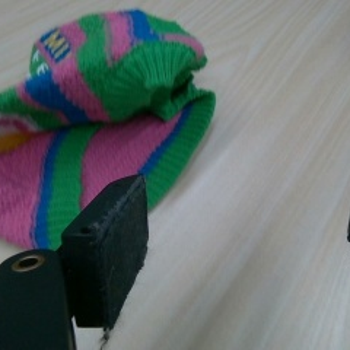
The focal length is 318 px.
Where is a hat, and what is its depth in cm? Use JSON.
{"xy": [81, 124], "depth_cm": 20.8}
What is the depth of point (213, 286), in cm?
17.0
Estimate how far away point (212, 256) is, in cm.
17.9
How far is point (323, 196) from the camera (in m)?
0.209
